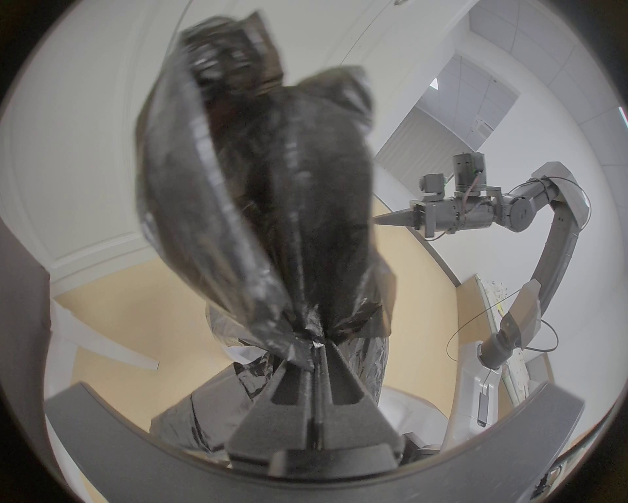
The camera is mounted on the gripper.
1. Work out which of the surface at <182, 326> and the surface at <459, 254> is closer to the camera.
the surface at <182, 326>
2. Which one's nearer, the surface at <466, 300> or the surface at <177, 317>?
the surface at <177, 317>
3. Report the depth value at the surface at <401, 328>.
about 860 millimeters
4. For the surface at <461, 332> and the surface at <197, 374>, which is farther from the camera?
the surface at <461, 332>
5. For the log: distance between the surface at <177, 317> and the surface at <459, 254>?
about 2490 millimeters
